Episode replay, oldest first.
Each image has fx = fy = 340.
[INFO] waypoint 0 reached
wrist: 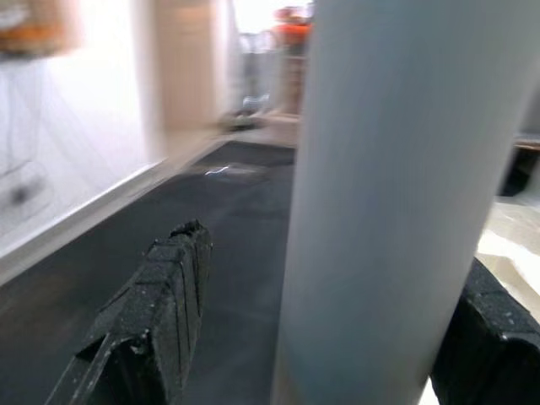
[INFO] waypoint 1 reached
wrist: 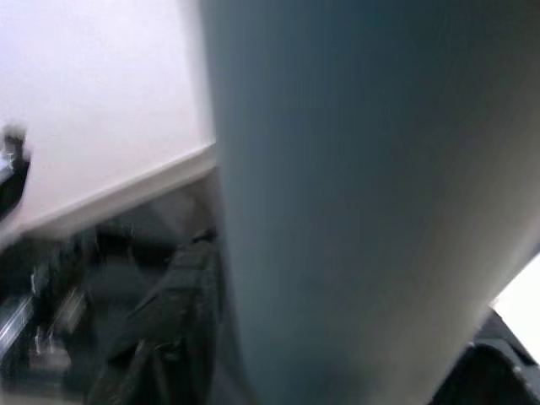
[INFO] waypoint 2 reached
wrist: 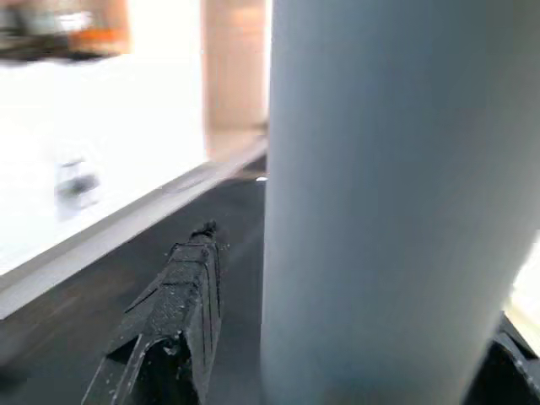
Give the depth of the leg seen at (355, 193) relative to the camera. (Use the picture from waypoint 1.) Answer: 5 cm
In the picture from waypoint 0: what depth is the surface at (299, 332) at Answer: 7 cm
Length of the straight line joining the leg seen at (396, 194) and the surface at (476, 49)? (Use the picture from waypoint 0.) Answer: 2 cm
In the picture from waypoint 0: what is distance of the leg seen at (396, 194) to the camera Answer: 5 cm
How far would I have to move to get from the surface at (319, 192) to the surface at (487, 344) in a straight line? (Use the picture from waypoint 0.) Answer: 4 cm
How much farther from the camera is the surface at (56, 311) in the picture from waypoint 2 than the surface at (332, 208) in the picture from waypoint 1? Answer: 32 cm
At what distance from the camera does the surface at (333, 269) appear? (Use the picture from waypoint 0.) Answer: 6 cm
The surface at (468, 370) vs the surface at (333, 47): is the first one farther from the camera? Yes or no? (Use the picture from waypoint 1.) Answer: yes
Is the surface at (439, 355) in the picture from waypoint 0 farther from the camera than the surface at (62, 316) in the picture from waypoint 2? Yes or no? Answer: no
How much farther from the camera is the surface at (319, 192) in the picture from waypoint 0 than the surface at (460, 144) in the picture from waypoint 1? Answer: 2 cm
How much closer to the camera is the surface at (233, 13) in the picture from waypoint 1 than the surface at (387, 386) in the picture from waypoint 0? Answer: 3 cm
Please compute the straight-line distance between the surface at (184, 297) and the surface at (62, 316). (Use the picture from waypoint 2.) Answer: 38 cm
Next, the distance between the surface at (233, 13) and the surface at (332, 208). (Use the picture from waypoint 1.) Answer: 3 cm
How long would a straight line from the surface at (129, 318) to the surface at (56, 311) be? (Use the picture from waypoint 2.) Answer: 38 cm
